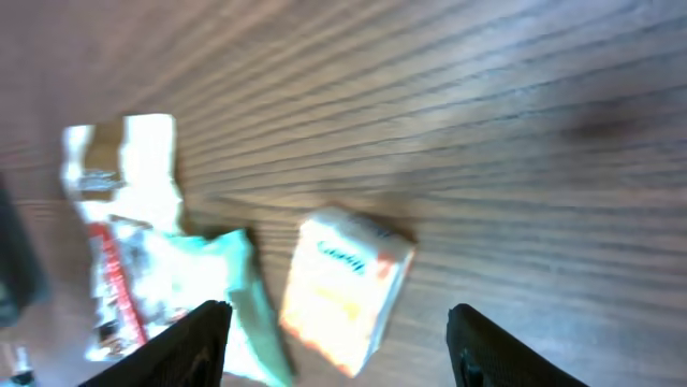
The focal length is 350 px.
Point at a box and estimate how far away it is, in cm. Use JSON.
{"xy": [346, 290], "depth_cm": 16.0}
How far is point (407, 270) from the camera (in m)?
0.173
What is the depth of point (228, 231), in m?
0.240
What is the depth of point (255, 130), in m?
0.201
